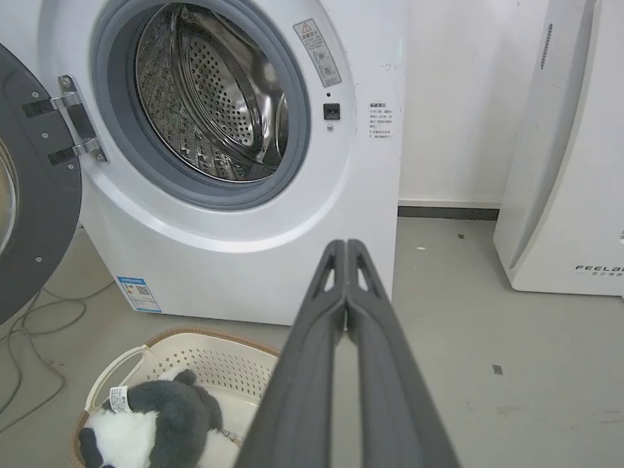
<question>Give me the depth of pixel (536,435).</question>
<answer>49.5 cm</answer>
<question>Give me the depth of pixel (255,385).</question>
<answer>59.1 cm</answer>
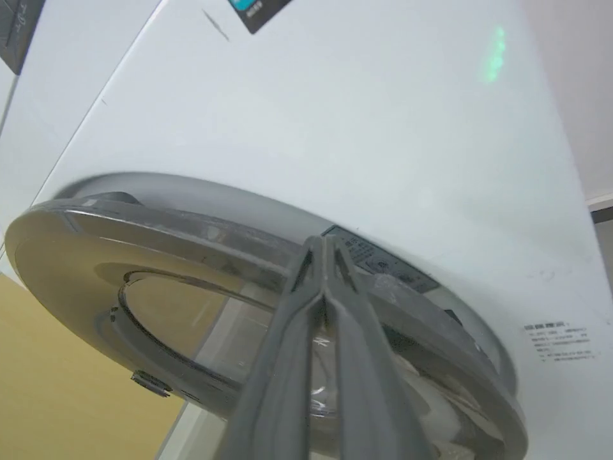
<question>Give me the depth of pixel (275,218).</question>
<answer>17.2 cm</answer>
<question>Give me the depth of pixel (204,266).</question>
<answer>14.8 cm</answer>
